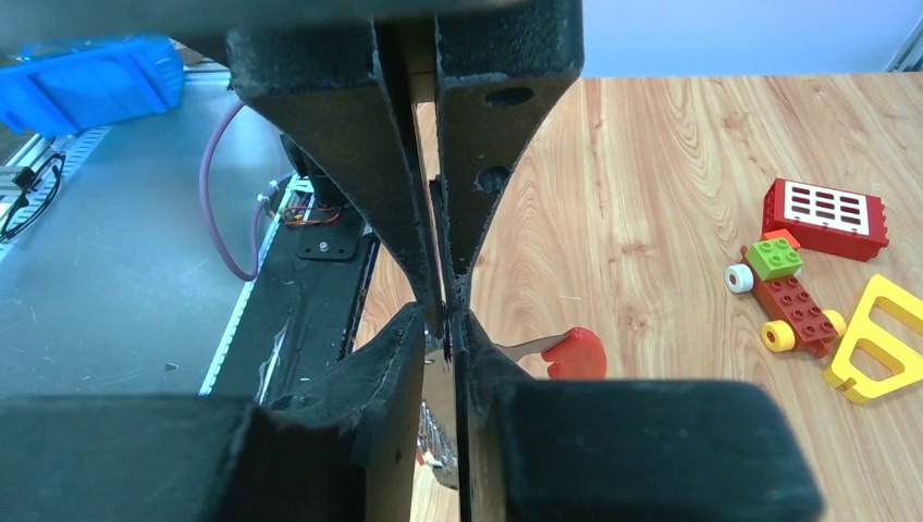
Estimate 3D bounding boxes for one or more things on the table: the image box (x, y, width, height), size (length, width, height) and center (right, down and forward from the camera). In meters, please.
1. yellow plastic toy part: [761, 320, 35, 32], [0.024, 0.017, 0.026], [0.284, 0.071, 0.419] m
2. toy brick car: [725, 238, 121, 120], [0.104, 0.066, 0.049], [0.291, 0.039, 0.427] m
3. red toy brick: [752, 276, 86, 83], [0.081, 0.033, 0.032], [0.303, 0.052, 0.428] m

